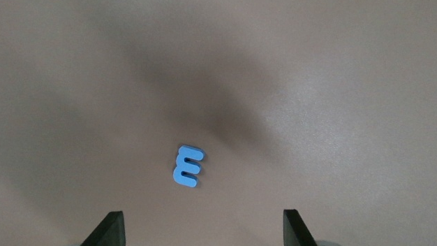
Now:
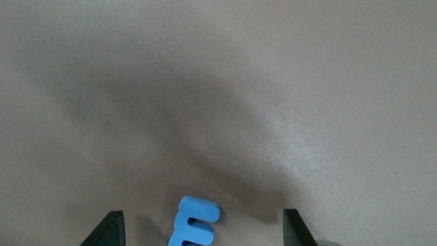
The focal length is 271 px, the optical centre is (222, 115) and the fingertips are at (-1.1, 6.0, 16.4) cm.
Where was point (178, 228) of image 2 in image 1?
[179, 164]
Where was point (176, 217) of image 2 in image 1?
[177, 158]
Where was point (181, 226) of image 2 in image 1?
[180, 163]
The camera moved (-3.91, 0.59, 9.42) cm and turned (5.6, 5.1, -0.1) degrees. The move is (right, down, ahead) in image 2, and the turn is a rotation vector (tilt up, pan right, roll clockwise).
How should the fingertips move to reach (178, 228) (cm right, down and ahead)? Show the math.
Same point in image 1: (179, 164)
Lens distortion: small
Without the rotation = (179, 164) rotated by (-5.6, -5.1, 0.1) degrees = (152, 193)
Disparity in y = 193 - 228 = -35 px
Pixels from centre = 193 - 115 = 78 px
Depth = (focal length · move down - pixels from centre · move ahead) / disparity = (271 · 0.59 - 78 · 9.42) / (-35) = (159.89 - 734.76) / (-35) = -574.87 / (-35) = 16.4 cm
Right of the camera = (x - centre x) · depth / focal length = (178 - 222) · 16.4 / 271 = -2.7 cm
Down from the camera = (y - centre y) · depth / focal length = (228 - 115) · 16.4 / 271 = 6.8 cm
Offset = (right, down, depth) - fingertips = (-2.7, 6.8, 16.4) - (-1.1, 6.0, 16.4) = (-1.6, 0.8, 0.0) cm
Between the fingers? yes
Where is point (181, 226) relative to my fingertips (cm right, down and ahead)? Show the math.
Same point in image 1: (180, 163)
Lens distortion: small
Without the rotation = (180, 163) rotated by (-5.6, -5.1, 0.1) degrees = (153, 192)
Disparity in y = 192 - 226 = -34 px
Pixels from centre = 192 - 115 = 77 px
Depth = (focal length · move down - pixels from centre · move ahead) / disparity = (271 · 0.59 - 77 · 9.42) / (-34) = (159.89 - 725.34) / (-34) = -565.45 / (-34) = 16.6 cm
Right of the camera = (x - centre x) · depth / focal length = (181 - 222) · 16.6 / 271 = -2.5 cm
Down from the camera = (y - centre y) · depth / focal length = (226 - 115) · 16.6 / 271 = 6.8 cm
Offset = (right, down, depth) - fingertips = (-2.5, 6.8, 16.6) - (-1.1, 6.0, 16.4) = (-1.4, 0.8, 0.2) cm
Between the fingers? yes
